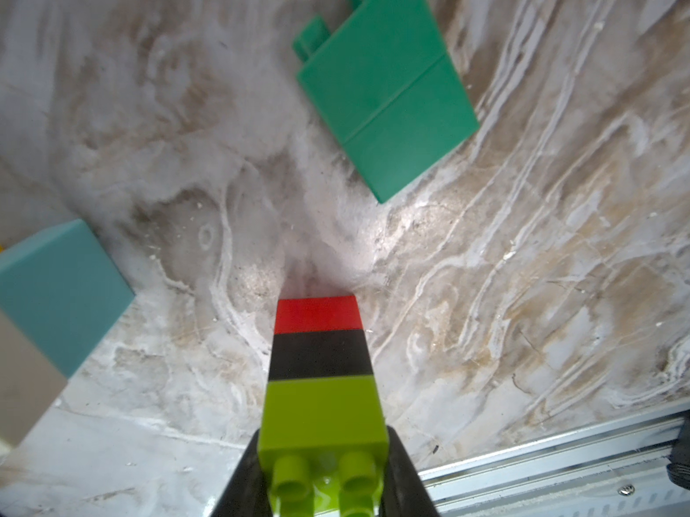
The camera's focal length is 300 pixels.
<question>The metal rail at x=550, y=463, the black brick at x=319, y=354: which is nearer to the fingertips?</question>
<answer>The black brick.</answer>
<question>Compute the displacement from the fingertips to the red brick at x=317, y=313 in the end-effector frame. Roughly is fine.</question>
<answer>0.00 meters left; 0.03 meters up; 0.03 meters forward.</answer>
<question>Distance of the lime brick at x=322, y=412 from the lens? Roughly is fine.</question>
<answer>Approximately 0.08 meters.</answer>
